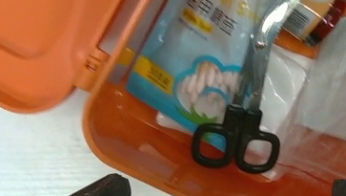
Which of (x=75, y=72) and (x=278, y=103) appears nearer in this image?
(x=75, y=72)

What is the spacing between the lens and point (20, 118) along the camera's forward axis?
1.049 feet

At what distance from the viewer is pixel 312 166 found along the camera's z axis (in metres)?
0.269

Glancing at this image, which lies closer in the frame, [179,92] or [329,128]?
[329,128]

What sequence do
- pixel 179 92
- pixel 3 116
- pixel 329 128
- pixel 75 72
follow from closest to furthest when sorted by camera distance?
pixel 75 72 < pixel 329 128 < pixel 179 92 < pixel 3 116

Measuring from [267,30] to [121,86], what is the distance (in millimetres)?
115

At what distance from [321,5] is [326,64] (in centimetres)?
4.9

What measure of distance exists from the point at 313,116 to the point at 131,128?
0.130m

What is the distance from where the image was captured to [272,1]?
25.4 cm

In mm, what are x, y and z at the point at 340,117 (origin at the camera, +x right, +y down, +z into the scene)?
(113, 13, 265)

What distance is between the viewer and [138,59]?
0.305 m

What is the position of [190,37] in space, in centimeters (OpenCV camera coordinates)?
(1.3, -3.9, 27.9)

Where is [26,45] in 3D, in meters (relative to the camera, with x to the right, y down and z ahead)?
(-0.071, -0.025, 0.222)

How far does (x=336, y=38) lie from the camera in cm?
30.0

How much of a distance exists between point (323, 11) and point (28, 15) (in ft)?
0.589

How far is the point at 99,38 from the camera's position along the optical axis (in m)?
0.193

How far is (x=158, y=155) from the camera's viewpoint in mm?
264

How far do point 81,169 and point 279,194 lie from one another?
0.493 ft

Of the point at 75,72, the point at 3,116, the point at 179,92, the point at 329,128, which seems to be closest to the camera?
the point at 75,72

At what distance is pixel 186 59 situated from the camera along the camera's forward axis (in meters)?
0.283

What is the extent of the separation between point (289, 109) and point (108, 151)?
155 mm

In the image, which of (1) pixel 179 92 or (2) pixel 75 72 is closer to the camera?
(2) pixel 75 72

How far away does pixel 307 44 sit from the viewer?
11.63 inches
